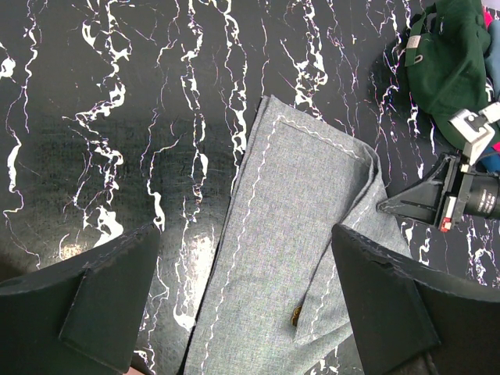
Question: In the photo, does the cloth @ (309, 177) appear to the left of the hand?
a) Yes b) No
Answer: b

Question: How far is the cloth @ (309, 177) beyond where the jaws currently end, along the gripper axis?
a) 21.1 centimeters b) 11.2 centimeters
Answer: a

